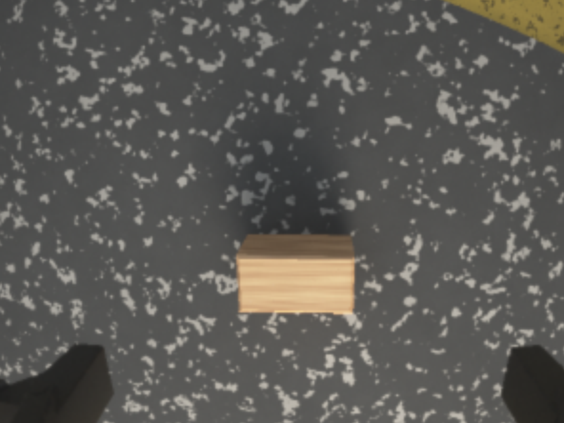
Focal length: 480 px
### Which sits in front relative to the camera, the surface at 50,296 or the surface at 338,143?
The surface at 338,143.

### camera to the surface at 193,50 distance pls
7.8 in.

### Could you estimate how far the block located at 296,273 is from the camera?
7.2 in.

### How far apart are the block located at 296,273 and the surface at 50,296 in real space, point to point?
5.5 in.

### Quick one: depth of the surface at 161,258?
8.7 in.

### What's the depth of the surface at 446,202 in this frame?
8.0 in.

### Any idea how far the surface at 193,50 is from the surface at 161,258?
3.8 in.

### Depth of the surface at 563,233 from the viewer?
7.9 in.

